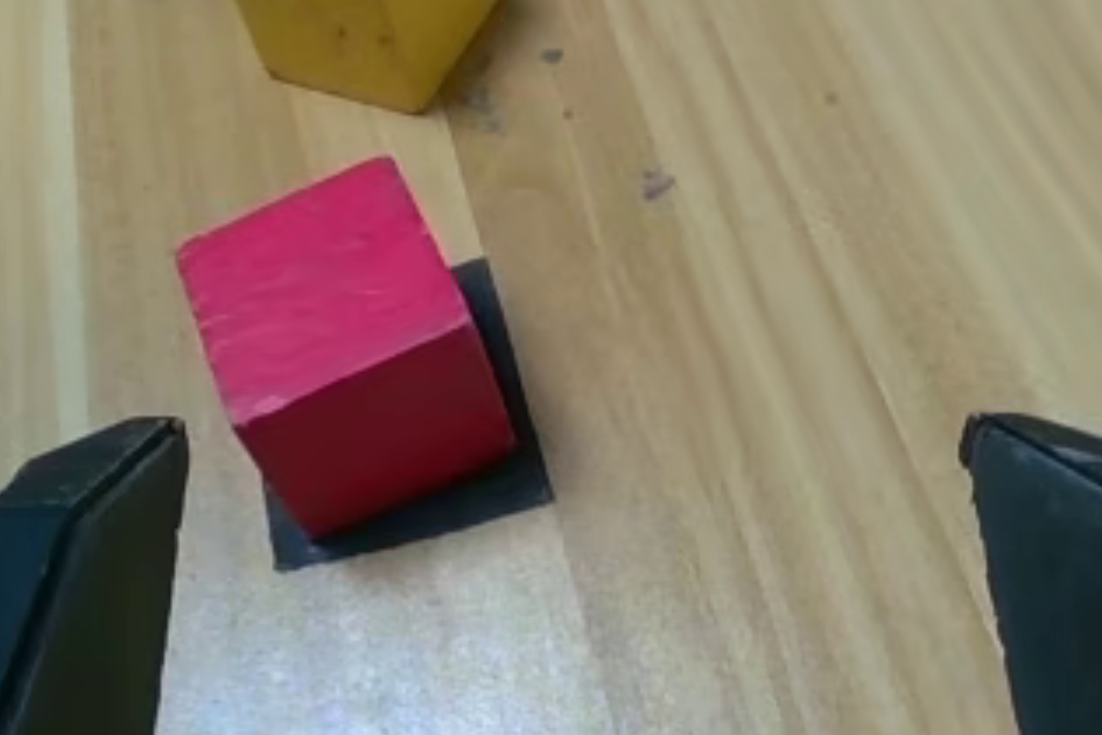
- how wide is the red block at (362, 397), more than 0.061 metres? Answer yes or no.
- No
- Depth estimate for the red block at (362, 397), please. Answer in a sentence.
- In camera coordinates, the red block at (362, 397) has a depth of 0.218 metres.
